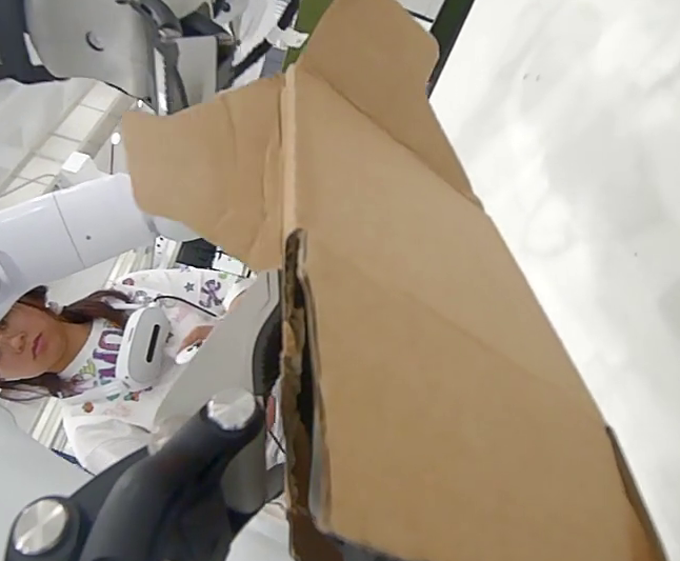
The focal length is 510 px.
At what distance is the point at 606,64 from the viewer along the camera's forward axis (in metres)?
0.30

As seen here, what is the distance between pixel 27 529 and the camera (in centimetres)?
6.8

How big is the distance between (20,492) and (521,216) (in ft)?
1.45

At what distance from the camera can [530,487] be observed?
0.08 metres

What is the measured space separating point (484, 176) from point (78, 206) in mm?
394

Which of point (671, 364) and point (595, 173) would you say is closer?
point (671, 364)

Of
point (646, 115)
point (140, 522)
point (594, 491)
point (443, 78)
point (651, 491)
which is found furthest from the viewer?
point (443, 78)

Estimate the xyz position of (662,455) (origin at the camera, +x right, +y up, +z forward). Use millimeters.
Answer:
(137, -73, 214)

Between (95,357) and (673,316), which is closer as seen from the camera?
(673,316)

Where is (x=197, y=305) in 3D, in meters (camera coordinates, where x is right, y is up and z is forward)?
(-0.269, -0.043, 0.940)

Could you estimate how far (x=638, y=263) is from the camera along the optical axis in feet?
0.82

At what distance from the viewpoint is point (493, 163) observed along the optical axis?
41.5 centimetres

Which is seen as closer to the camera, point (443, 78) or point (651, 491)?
point (651, 491)

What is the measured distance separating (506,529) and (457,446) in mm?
13

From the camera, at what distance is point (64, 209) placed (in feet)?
1.60

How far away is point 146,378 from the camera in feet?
2.86

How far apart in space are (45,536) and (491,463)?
0.216 feet

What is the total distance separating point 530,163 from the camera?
1.185 feet

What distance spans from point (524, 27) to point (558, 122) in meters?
0.12

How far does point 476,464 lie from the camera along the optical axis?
77mm

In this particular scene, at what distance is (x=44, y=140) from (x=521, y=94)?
6.26m

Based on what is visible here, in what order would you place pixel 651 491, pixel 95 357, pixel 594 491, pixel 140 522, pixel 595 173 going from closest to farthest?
pixel 140 522
pixel 594 491
pixel 651 491
pixel 595 173
pixel 95 357

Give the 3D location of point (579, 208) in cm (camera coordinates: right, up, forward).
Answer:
(14.3, 4.4, 30.0)
